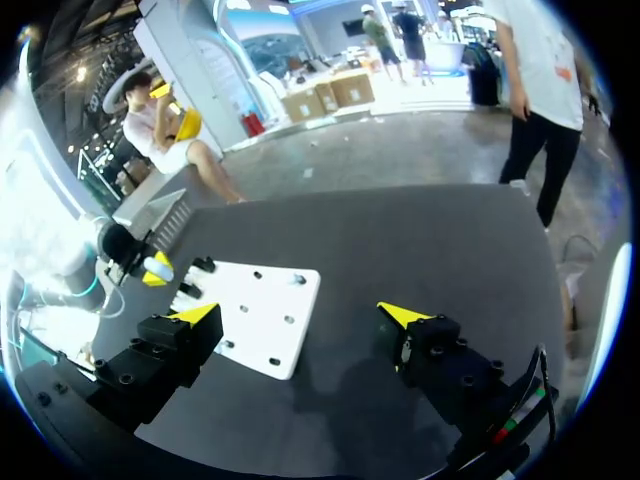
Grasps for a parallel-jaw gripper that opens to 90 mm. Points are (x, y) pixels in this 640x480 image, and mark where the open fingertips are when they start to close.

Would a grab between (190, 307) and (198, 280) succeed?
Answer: Yes

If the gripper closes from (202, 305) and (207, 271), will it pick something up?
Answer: No

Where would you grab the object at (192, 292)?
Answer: [[189, 302], [197, 283]]

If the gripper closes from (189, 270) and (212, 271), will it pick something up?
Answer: No

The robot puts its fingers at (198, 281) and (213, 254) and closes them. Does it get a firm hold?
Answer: Yes

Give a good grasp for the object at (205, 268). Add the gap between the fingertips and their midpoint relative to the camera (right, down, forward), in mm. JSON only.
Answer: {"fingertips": [[194, 268], [224, 263]], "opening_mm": 89, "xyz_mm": [-198, 65, 387]}

